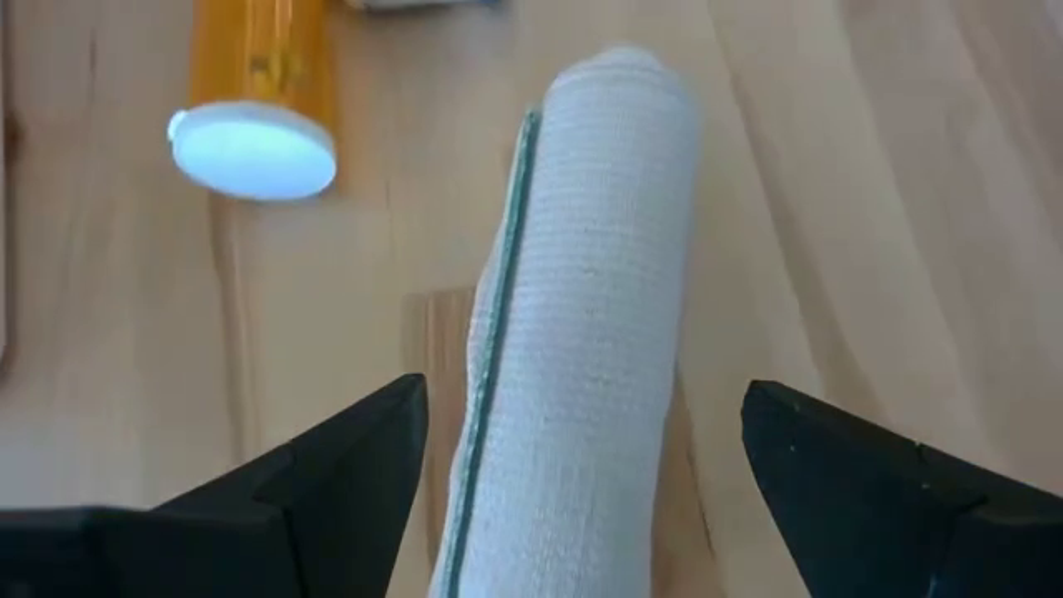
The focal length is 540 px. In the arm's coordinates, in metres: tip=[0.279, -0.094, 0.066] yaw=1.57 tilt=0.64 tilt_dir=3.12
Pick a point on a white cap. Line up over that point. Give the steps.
White cap: pixel (253, 150)
Where the gripper would land: (565, 423)
Gap right in the image ≈ -0.097 m
Gap up in the image ≈ 0.080 m
Image right, in the arm's axes = (cos(yaw), sin(yaw)) = (cos(1.57), sin(1.57)) = (0.001, 1.000)
Image up, in the arm's axes = (-sin(yaw), cos(yaw)) = (-1.000, 0.001)
Move = gap right × image right + gap up × image up = -0.097 × (0.001, 1.000) + 0.080 × (-1.000, 0.001) = (-0.080, -0.097) m
Target = tip + move = (0.279, -0.094) + (-0.080, -0.097) = (0.199, -0.191) m
Length of the move = √((-0.080)² + (-0.097)²) = 0.126 m
Already lined up (within 0.02 m)? 0.126 ≥ 0.02, so no
